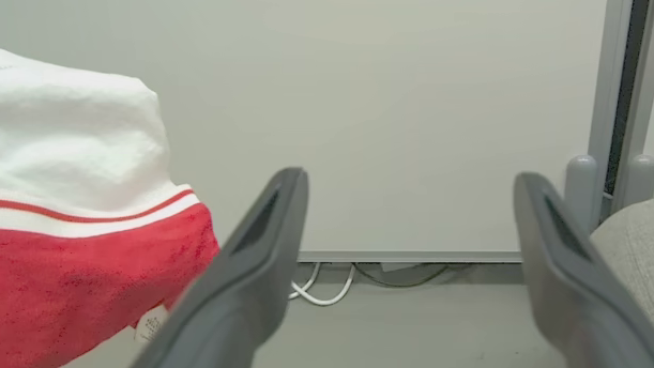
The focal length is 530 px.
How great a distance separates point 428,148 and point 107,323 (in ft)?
1.707

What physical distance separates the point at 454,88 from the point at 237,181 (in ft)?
1.119

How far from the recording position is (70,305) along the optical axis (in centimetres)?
23.6

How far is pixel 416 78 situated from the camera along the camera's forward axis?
65.5 cm

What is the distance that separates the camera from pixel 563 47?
597 mm

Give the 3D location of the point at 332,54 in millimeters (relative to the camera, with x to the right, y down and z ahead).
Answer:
(7, -164, 662)

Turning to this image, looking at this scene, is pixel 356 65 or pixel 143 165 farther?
pixel 356 65

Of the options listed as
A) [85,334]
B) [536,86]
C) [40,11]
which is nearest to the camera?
[85,334]

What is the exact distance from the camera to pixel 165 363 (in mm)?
71

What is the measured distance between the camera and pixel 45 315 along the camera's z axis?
0.231 m

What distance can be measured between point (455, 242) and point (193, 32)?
18.19 inches

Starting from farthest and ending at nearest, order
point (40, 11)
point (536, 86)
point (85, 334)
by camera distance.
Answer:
point (40, 11), point (536, 86), point (85, 334)

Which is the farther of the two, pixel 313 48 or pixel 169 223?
pixel 313 48

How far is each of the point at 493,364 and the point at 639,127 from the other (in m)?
0.372

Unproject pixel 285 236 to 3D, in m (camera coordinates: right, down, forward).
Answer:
(-0.007, 0.009, 0.094)

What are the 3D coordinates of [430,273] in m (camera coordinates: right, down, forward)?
(0.171, 0.148, 0.858)

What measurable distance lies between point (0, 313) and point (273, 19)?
1.650 ft

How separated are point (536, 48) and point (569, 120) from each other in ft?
0.358

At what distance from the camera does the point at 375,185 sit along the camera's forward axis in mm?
748

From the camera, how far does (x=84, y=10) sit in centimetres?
69.9

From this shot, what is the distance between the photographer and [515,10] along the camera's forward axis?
0.587m

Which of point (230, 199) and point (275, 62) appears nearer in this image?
point (275, 62)

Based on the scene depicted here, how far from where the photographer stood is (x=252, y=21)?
662 millimetres
